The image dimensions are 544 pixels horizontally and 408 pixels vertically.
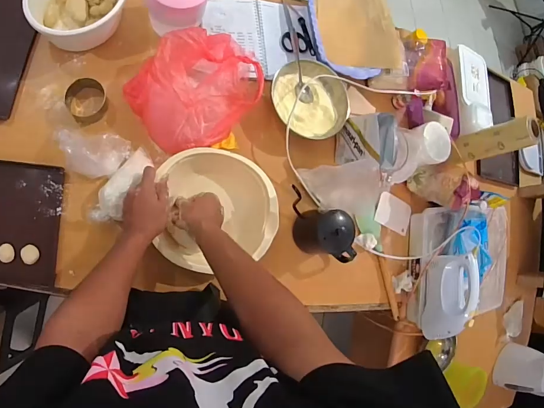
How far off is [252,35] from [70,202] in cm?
52.8

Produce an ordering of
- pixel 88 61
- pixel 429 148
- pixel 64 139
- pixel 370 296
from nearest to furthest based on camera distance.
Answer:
pixel 64 139 → pixel 88 61 → pixel 429 148 → pixel 370 296

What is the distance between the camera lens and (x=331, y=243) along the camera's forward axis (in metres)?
0.664

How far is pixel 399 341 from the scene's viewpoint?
0.827m

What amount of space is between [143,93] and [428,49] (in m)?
0.673

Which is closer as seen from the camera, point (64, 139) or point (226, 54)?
point (64, 139)

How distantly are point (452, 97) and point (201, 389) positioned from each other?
3.011 ft

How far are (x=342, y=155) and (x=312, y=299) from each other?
316 millimetres

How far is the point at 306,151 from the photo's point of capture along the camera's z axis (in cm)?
75.0

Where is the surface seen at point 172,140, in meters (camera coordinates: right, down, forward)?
(-0.177, -0.114, 0.624)

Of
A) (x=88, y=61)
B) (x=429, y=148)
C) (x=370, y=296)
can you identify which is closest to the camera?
(x=88, y=61)

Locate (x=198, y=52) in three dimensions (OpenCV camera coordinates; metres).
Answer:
(-0.129, -0.283, 0.629)

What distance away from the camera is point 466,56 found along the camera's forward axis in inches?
33.88

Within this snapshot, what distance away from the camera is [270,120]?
0.746 meters

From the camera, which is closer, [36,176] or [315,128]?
[36,176]

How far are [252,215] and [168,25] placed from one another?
1.423 feet

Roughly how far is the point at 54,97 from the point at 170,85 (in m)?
0.260

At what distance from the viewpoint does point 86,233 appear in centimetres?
61.8

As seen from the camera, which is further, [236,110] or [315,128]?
[315,128]

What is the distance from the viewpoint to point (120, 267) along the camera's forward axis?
458mm

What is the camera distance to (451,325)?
70.1cm

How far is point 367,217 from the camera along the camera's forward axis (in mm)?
803

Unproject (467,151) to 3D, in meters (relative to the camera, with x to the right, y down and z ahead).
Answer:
(0.494, -0.119, 0.805)
